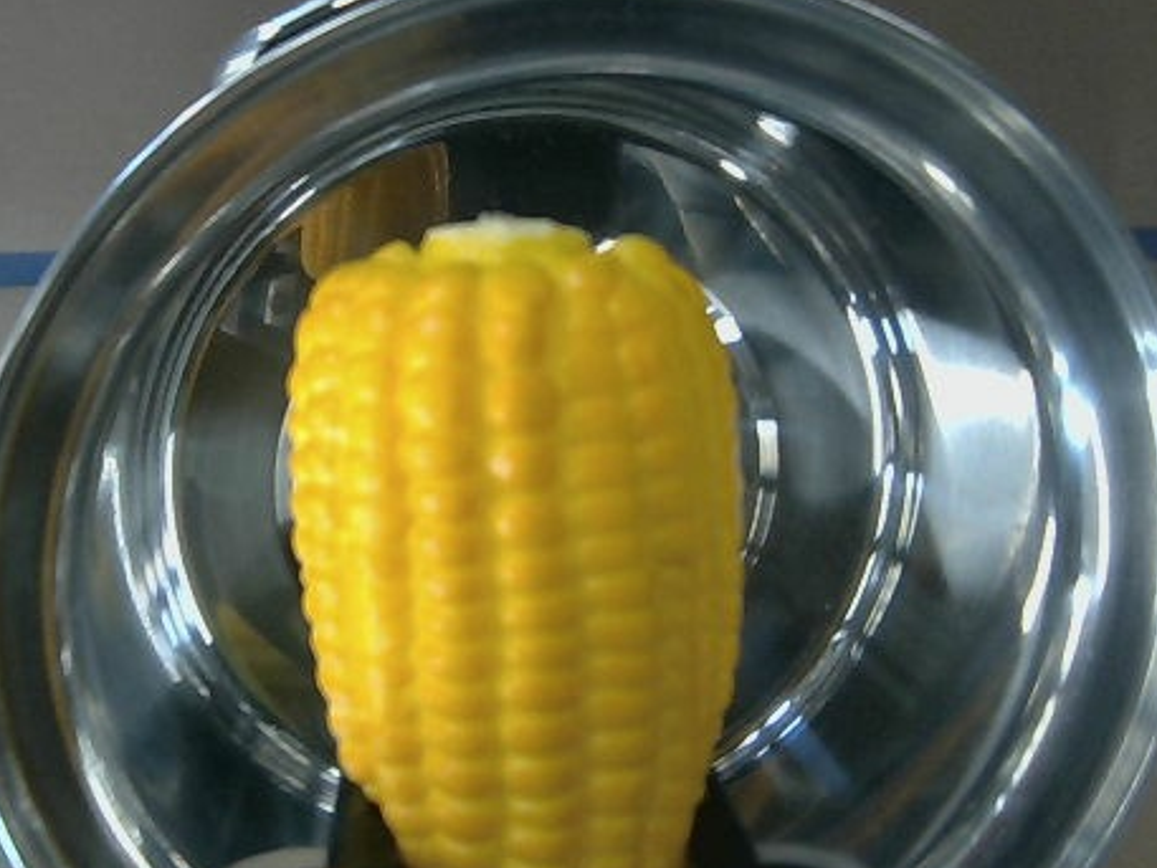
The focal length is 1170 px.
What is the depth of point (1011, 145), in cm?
21.2
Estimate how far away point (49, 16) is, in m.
0.32
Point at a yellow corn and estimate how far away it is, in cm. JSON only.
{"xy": [517, 479], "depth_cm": 11.5}
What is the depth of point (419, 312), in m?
0.12
